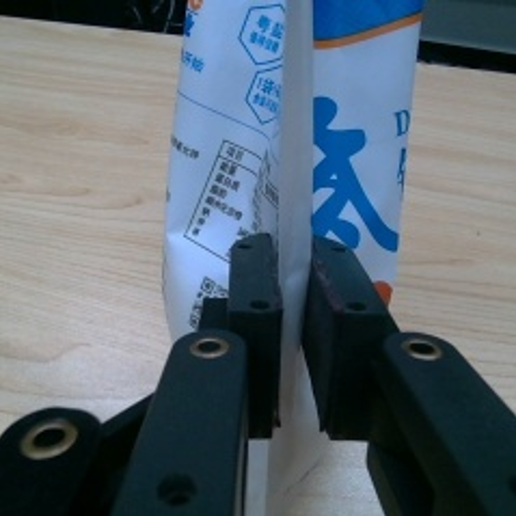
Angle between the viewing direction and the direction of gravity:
44°
